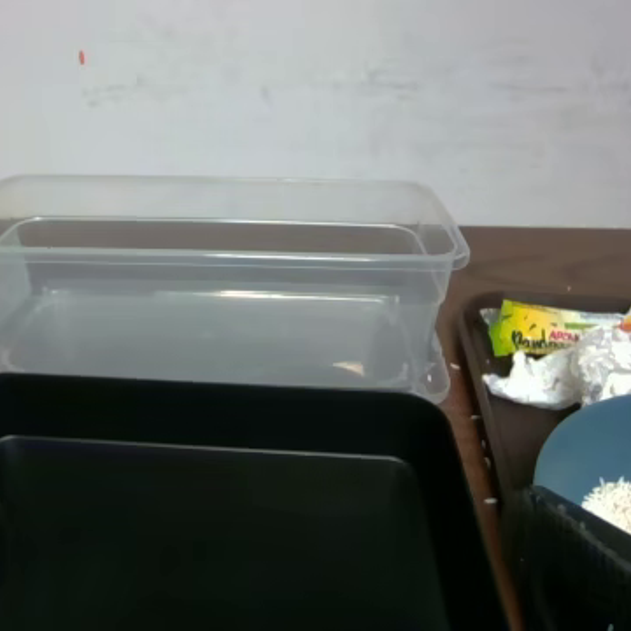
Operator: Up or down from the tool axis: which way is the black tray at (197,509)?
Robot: down
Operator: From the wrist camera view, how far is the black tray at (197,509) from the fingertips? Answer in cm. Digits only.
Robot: 21.4
